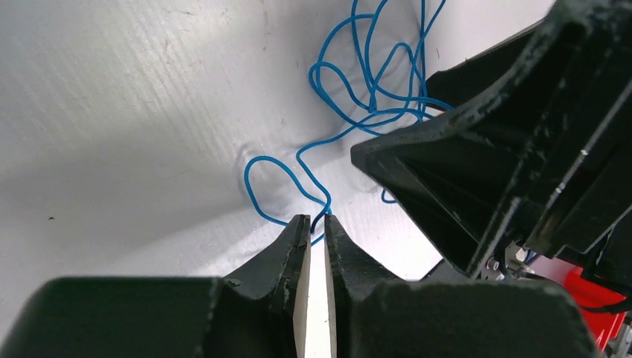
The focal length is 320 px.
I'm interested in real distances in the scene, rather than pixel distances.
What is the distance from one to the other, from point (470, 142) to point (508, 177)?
17 mm

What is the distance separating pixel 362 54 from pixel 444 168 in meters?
0.081

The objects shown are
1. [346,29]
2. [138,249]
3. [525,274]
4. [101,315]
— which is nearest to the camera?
[101,315]

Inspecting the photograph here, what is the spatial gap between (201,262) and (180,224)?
0.074 feet

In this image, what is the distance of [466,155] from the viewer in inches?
4.48

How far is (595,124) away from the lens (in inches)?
2.67

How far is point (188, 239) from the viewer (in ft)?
0.472

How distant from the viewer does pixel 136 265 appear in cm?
13.4

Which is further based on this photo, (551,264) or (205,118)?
(551,264)

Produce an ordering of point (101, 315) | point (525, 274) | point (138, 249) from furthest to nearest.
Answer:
1. point (525, 274)
2. point (138, 249)
3. point (101, 315)

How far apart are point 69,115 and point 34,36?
0.080 feet

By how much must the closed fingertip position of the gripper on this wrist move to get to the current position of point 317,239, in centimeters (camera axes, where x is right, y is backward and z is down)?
(0.1, -3.7, 1.4)

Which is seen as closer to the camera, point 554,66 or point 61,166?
point 554,66

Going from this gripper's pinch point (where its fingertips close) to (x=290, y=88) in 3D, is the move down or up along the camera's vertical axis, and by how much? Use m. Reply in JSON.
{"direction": "up", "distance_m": 0.063}

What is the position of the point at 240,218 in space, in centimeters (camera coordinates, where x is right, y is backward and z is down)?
(-3.8, -15.6, 1.7)

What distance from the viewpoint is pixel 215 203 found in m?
0.146

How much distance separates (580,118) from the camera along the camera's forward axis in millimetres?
69

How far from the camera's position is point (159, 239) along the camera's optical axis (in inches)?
5.36

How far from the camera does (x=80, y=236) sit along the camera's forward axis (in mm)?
119

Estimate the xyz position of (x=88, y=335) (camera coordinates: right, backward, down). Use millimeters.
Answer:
(-21, -30, 14)

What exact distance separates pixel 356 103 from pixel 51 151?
133 mm

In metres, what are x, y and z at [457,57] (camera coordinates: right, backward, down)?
(0.094, -0.216, -0.085)

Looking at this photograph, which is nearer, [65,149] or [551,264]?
[65,149]

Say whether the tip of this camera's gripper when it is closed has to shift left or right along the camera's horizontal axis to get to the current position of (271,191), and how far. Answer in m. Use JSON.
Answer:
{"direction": "left", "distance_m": 0.022}

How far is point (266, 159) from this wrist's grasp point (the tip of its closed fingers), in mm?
38

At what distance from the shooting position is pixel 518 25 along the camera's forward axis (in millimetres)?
249

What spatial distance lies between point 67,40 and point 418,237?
23.4 centimetres
